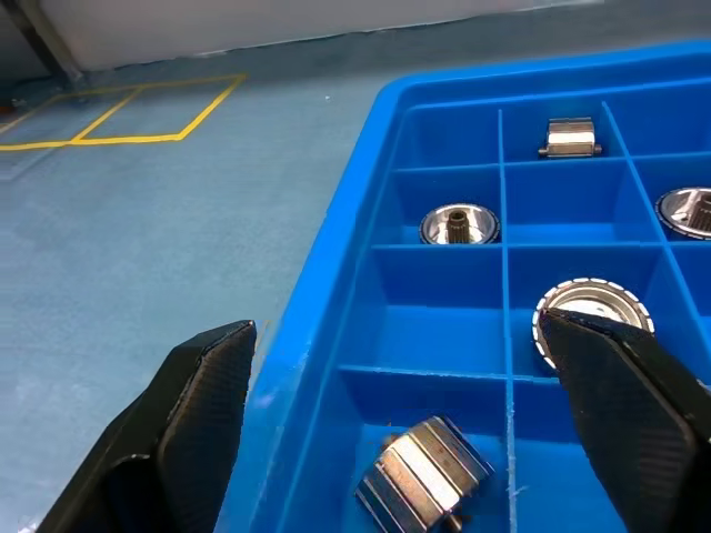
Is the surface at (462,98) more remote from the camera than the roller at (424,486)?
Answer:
Yes
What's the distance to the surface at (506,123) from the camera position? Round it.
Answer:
Roughly 9 inches.
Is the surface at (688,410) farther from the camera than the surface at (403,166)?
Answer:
No
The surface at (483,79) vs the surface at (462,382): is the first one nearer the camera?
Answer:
No
